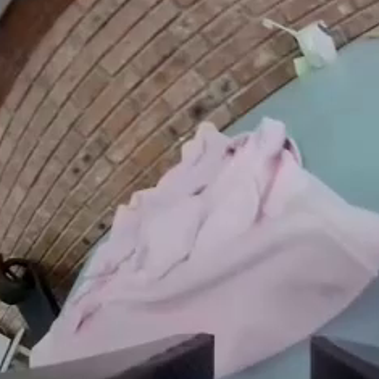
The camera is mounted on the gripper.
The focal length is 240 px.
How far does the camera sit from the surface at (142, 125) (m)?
0.687 meters
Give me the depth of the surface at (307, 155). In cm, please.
25.3 centimeters
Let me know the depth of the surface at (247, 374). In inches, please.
4.9 inches
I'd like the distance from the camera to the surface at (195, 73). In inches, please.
23.9 inches
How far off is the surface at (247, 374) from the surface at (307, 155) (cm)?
22.7 centimeters
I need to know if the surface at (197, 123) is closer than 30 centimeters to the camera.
Nope
